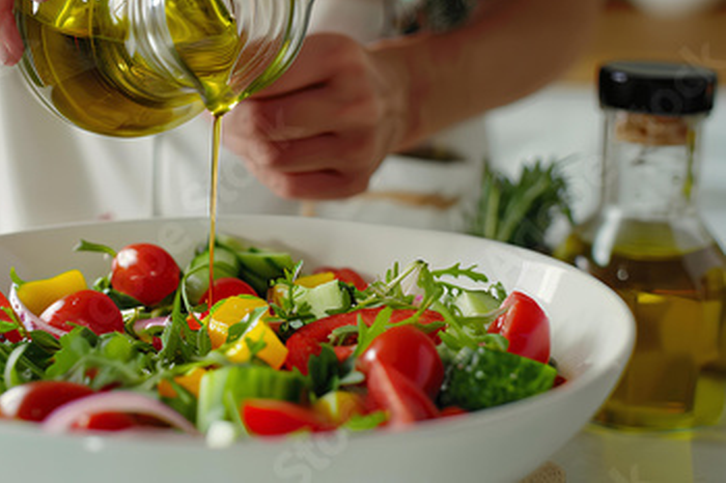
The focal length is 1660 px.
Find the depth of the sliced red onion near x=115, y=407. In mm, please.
532 millimetres
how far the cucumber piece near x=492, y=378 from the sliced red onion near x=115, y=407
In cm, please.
13.0 centimetres
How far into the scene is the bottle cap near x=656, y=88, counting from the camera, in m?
0.681 metres
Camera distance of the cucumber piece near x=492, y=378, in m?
0.563 metres
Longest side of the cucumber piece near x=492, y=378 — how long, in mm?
38 millimetres
